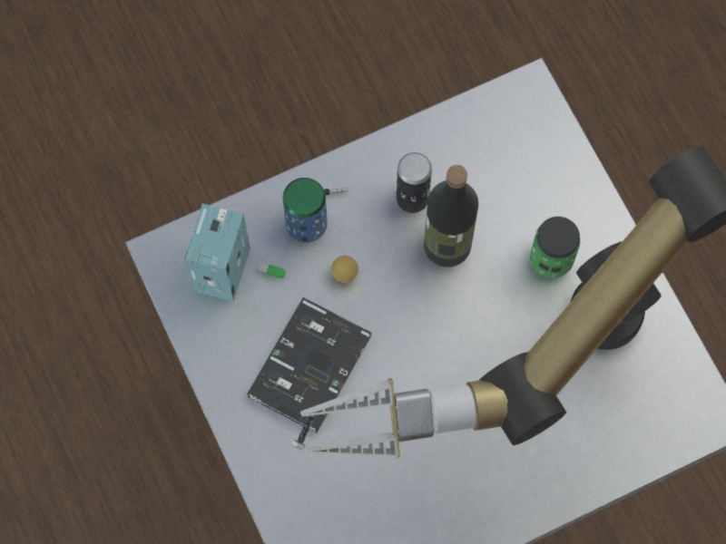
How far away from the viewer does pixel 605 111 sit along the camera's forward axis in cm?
366.8

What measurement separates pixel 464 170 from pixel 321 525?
58.3 centimetres

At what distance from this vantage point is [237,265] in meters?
2.658

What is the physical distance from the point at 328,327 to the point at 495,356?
263 mm

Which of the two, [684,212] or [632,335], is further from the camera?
[632,335]

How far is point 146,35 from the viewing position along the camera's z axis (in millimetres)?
3725

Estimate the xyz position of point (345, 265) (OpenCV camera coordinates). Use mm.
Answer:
(-28, -11, 2690)

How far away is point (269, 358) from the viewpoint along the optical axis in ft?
8.759

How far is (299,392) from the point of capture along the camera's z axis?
2653mm

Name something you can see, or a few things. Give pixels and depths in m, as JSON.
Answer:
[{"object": "jar", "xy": [554, 247], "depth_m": 2.632}, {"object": "ball", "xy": [344, 268], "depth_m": 2.689}]

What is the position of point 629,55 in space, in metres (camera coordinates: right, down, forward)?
(0.571, -0.464, 3.709)

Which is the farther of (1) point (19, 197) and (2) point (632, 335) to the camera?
(1) point (19, 197)

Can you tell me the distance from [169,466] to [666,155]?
1.219 m

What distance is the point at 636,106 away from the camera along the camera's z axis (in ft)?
12.044

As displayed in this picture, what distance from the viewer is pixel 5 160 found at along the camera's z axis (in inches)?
143.07

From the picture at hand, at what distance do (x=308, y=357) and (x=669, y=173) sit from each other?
673mm

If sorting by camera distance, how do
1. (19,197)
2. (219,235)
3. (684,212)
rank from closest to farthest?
(684,212) → (219,235) → (19,197)

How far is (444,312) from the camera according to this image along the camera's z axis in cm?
271.1
